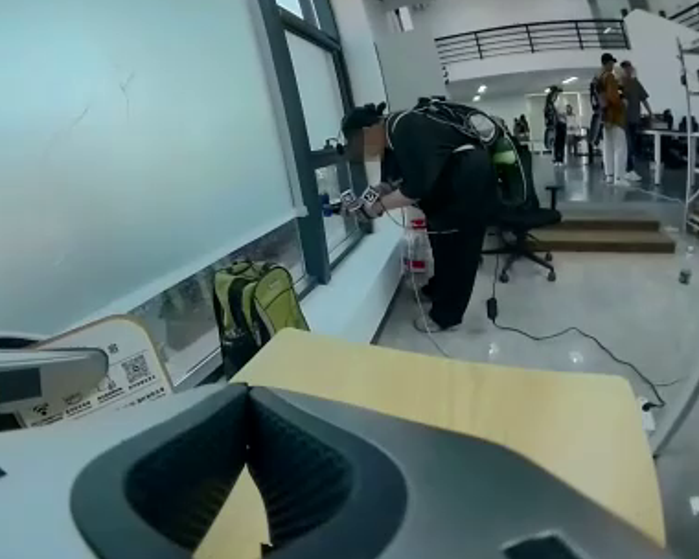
> Verify: the card stand at pixel (135, 368) has smaller depth from the camera than the spot at pixel (166, 98). Write 1 for yes and 0 for no.
1
> How far into the scene is the person at pixel (446, 195), counting from the camera in millimetres? Don't use digits.
One thousand three hundred eleven millimetres
> Say which is more distant from the camera: the spot at pixel (407, 223) or the spot at pixel (227, 366).
The spot at pixel (407, 223)
> How far apart are the card stand at pixel (135, 368) and the person at pixel (446, 195) in real space, point to point in millimetres? Don't use digits.
One thousand three hundred eighty-three millimetres
> Depth estimate for the spot at pixel (234, 304), please. Answer in millimetres. Don't use digits.
Seven hundred seventy-six millimetres
> Camera distance of the spot at pixel (227, 352) in millimetres? Don't use digits.
Eight hundred twenty millimetres
